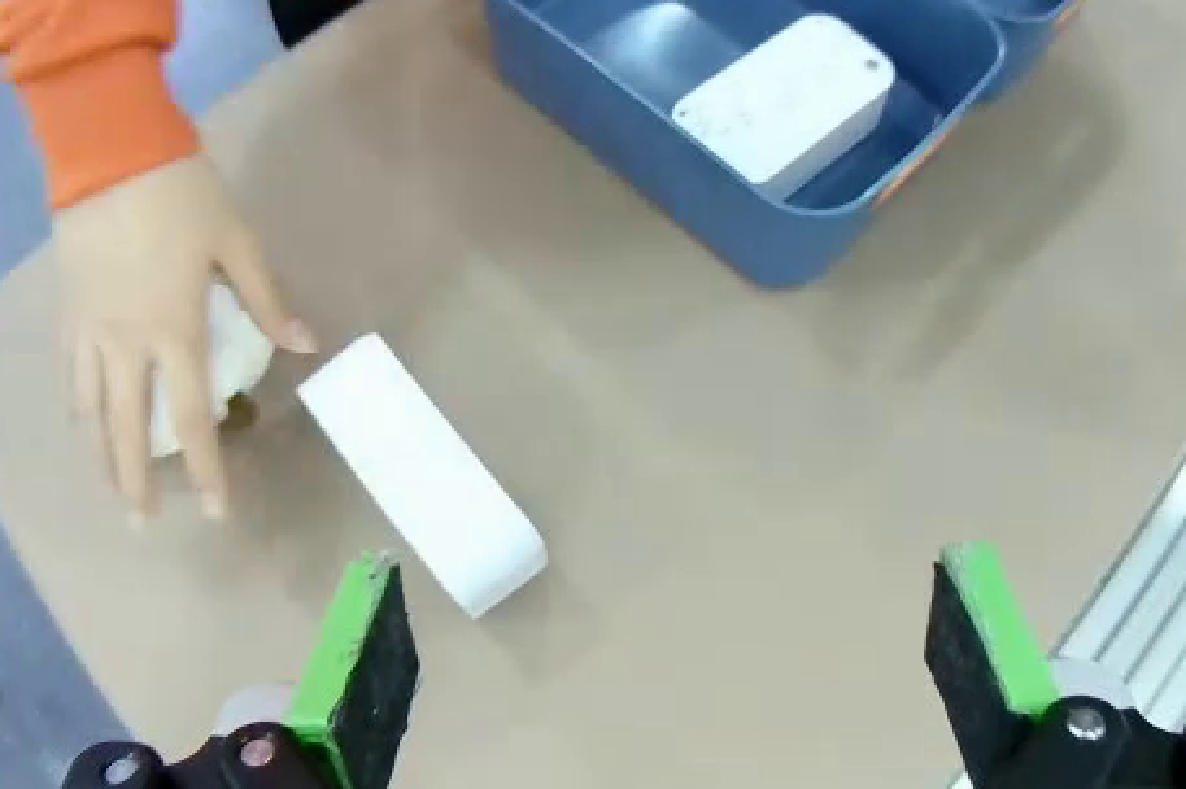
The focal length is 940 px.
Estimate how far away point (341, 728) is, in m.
0.102
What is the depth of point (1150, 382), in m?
0.528
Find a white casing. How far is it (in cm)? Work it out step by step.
Pixel: (787, 110)
Edges: (751, 51), (835, 160)
Span in the image = √((835 - 751)² + (160 - 51)²) = 138 px
Real span ≈ 8.0 cm
Depth = focal length · real span / span in the image = 940 · 8.0 / 138 = 54.5 cm
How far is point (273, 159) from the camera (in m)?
0.548
